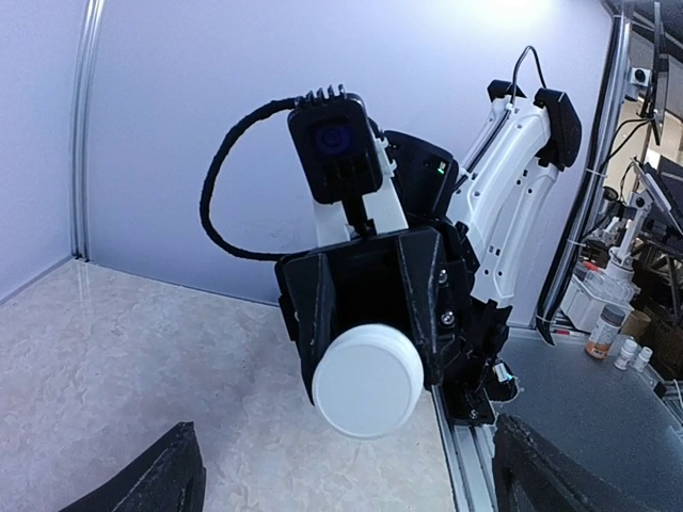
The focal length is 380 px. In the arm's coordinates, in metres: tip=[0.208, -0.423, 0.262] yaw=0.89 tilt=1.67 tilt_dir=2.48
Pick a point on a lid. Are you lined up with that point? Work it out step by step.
Lid: pixel (368, 378)
Going straight down, the gripper lands at: (347, 443)
Offset right in the image: about 0.004 m
Offset up in the image: about 0.010 m
Image right, in the arm's axes = (cos(yaw), sin(yaw)) = (cos(0.89), sin(0.89)) = (0.629, 0.777)
Image up, in the arm's axes = (-sin(yaw), cos(yaw)) = (-0.777, 0.629)
Move = offset right * image right + offset up * image up = 0.004 * (0.629, 0.777) + 0.010 * (-0.777, 0.629) = (-0.005, 0.009) m
New position = tip + move = (0.208, -0.423) + (-0.005, 0.009) = (0.203, -0.414) m
Distance to move = sqrt((-0.005)^2 + 0.009^2) = 0.010 m
Lined up (within 0.02 m)? 0.010 < 0.02, so yes
